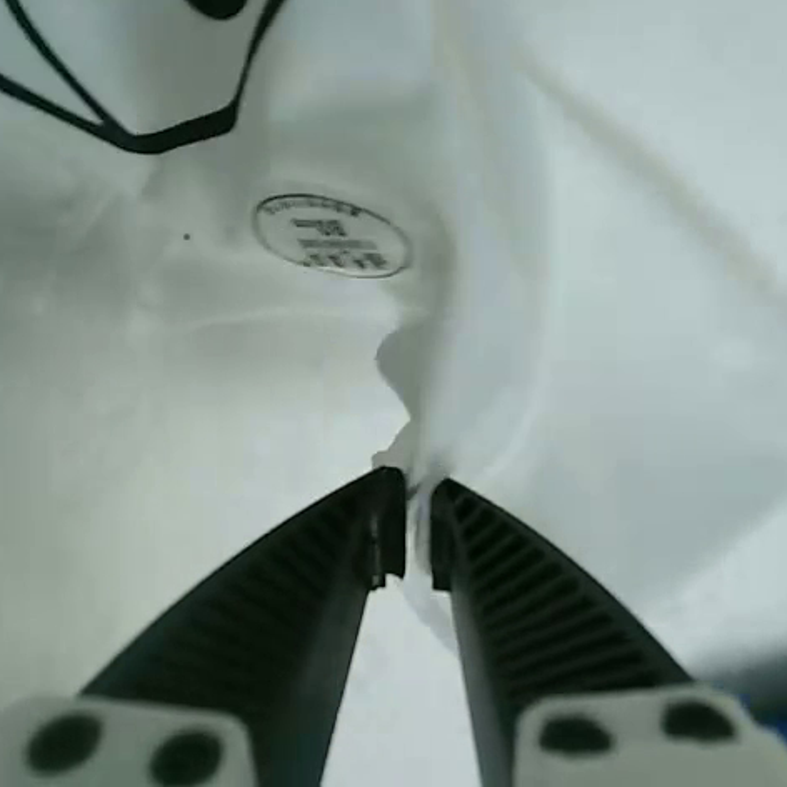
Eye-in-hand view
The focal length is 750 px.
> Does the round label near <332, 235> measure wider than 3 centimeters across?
nope
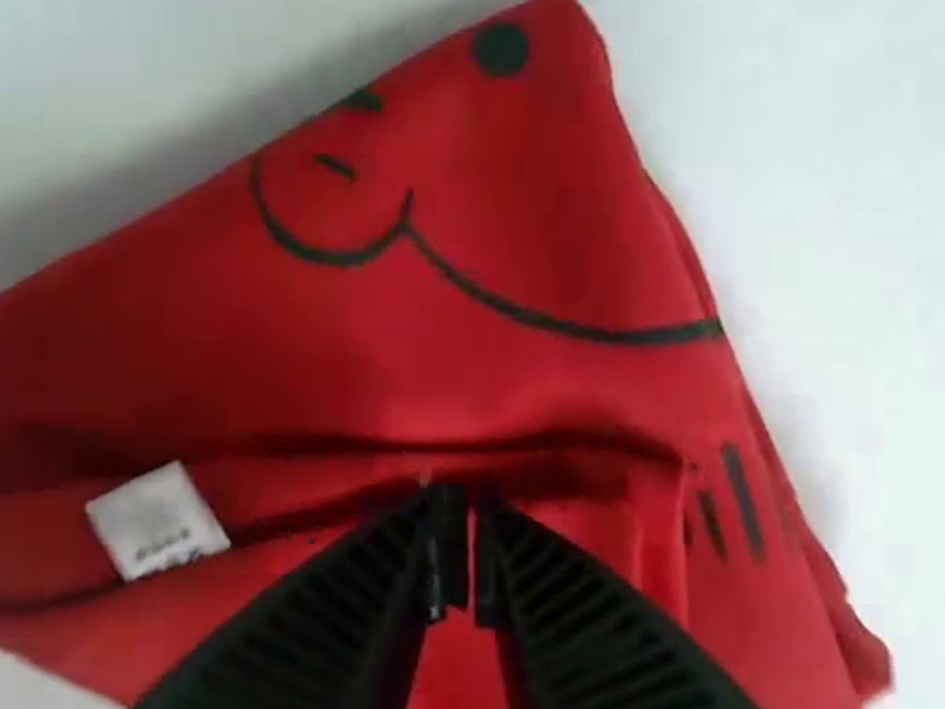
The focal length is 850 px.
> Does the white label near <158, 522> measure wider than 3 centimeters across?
nope
